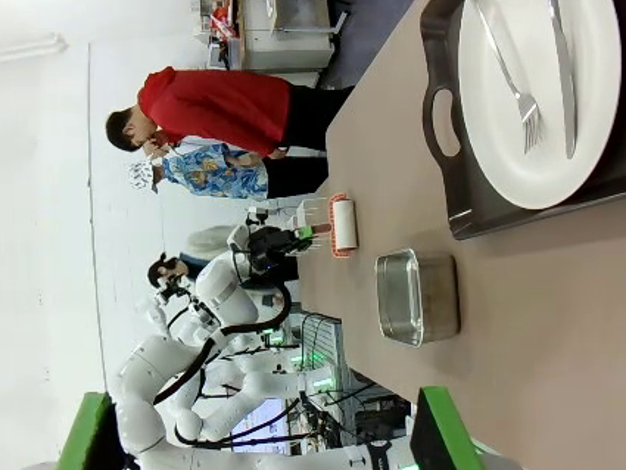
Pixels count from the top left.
**Question:** From this vantage point, how far off is the surface at (576,425)?
**Answer:** 16.4 inches.

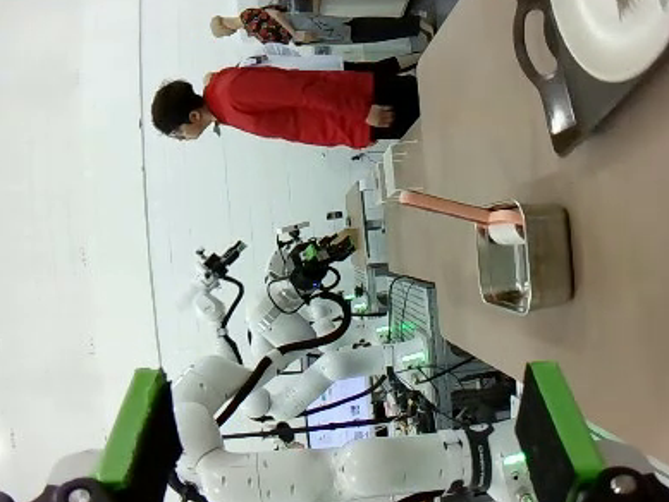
**Question:** From this vantage point, how far off is the surface at (635,85)?
**Answer:** 18.1 inches.

